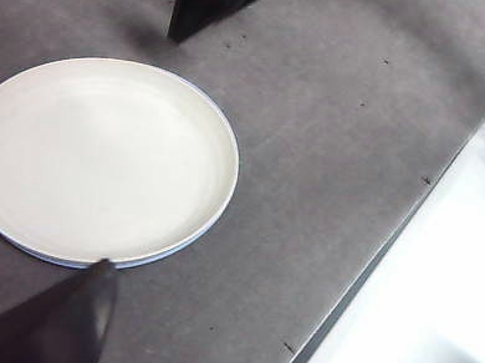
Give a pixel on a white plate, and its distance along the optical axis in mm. (93,159), 470mm
